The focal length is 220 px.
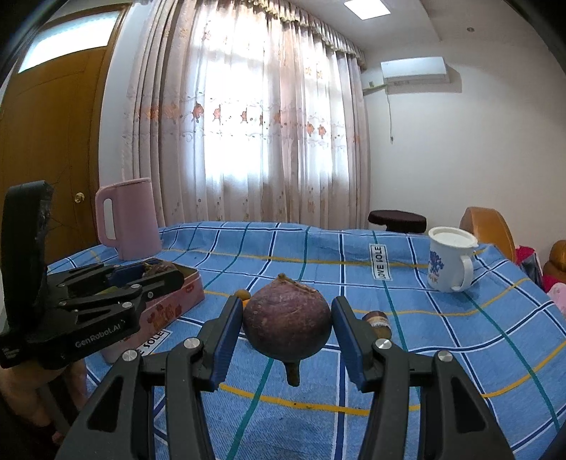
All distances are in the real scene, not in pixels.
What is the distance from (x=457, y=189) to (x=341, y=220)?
136.8 cm

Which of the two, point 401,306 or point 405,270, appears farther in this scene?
point 405,270

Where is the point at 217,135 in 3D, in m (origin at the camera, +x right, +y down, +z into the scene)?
(-0.410, -0.596, 1.234)

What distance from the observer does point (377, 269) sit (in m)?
0.399

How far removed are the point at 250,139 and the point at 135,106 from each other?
0.802 meters

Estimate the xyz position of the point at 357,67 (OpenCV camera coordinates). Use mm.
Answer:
(889, -1996, 2001)

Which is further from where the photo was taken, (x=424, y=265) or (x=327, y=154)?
(x=327, y=154)

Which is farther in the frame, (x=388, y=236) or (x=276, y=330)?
(x=388, y=236)

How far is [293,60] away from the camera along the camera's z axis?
1.438 m

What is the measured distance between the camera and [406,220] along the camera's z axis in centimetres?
177.1

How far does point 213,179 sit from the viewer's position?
1.280m

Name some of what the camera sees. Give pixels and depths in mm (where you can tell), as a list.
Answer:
- round purple fruit [287,323]: 96 mm
- small brown fruit [243,295]

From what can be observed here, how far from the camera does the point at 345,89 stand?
1955 millimetres

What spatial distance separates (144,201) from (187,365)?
567mm

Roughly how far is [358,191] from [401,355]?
2.457 meters

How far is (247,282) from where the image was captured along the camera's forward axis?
1.234 ft

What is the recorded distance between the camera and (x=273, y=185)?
1564 millimetres

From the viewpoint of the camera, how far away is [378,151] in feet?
7.634
